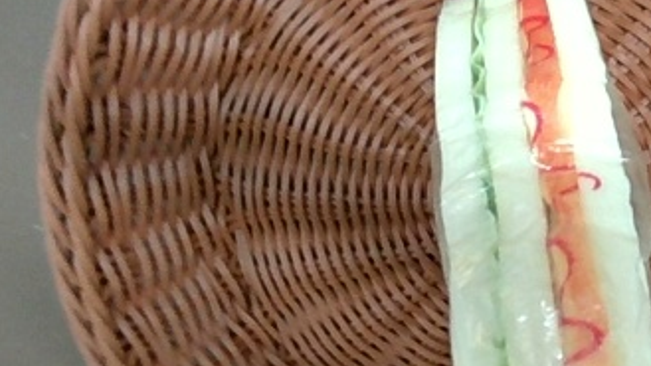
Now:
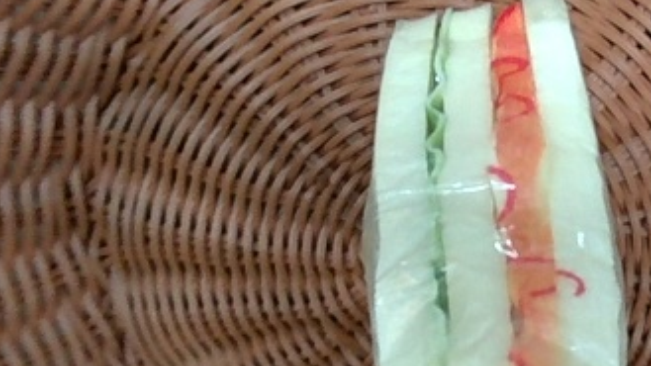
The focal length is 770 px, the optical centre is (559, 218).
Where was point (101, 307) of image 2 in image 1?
[230, 267]
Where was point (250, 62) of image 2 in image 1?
[345, 41]
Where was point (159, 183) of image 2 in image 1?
[274, 152]
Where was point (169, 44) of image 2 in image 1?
[276, 33]
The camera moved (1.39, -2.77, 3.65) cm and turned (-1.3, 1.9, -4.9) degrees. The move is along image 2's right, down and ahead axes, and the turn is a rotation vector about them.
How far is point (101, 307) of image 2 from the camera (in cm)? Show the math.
In image 1: (230, 267)
Lens distortion: small
With the camera's turn undone = (230, 267) rotated by (1.3, -1.9, 4.9) degrees = (197, 220)
Parallax in x = 197 - 101 = 96 px
Pixels from centre = 197 - 559 = -362 px
Depth = (focal length × move right - pixels from centre × move ahead) / parallax = (770 × 1.39 - (-362) × 3.65) / 96 = (1070.3 - (-1321.3)) / 96 = 2391.6 / 96 = 24.9 cm
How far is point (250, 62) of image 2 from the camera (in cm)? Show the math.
In image 1: (345, 41)
Lens distortion: small
With the camera's turn undone = (345, 41) rotated by (1.3, -1.9, 4.9) degrees = (333, 2)
Parallax in x = 333 - 250 = 83 px
Pixels from centre = 333 - 559 = -226 px
Depth = (focal length × move right - pixels from centre × move ahead) / parallax = (770 × 1.39 - (-226) × 3.65) / 83 = (1070.3 - (-824.9)) / 83 = 1895.2 / 83 = 22.8 cm
